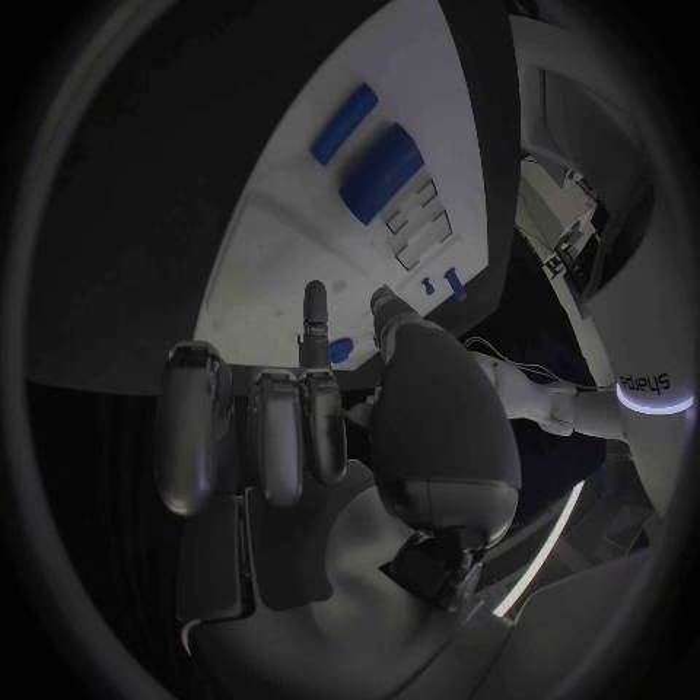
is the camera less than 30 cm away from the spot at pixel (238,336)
Yep

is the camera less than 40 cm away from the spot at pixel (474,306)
Nope

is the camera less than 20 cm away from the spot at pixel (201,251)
Yep

